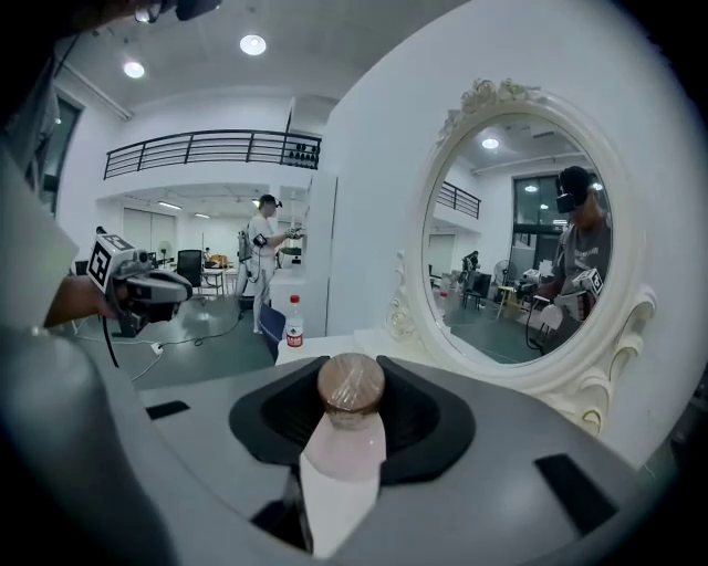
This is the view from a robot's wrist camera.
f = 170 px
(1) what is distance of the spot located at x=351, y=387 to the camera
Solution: 3.2 inches
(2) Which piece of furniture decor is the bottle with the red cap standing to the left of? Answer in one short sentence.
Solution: The bottle is standing to the left of the ornate oval mirror.
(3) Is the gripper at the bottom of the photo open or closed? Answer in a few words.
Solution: Closed around an object
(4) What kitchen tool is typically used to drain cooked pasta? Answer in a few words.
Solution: A colander
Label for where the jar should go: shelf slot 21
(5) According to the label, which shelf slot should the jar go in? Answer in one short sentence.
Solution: The jar should go in shelf slot 21.
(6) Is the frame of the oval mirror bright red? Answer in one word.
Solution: No
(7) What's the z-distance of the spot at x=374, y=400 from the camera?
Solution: 3.1 inches
